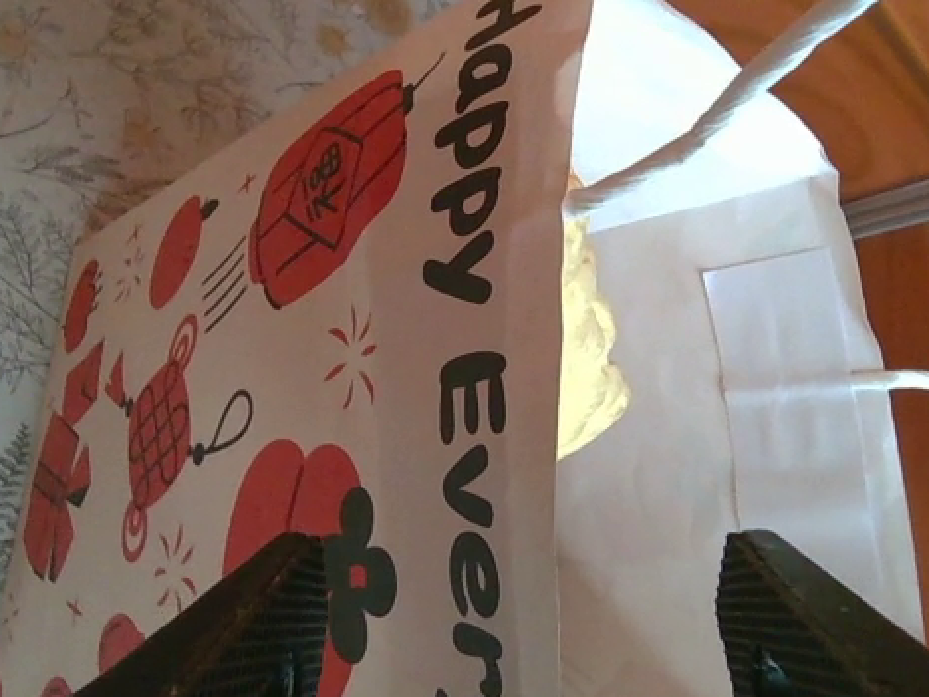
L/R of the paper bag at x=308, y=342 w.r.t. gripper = left
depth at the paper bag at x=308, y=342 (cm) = 16
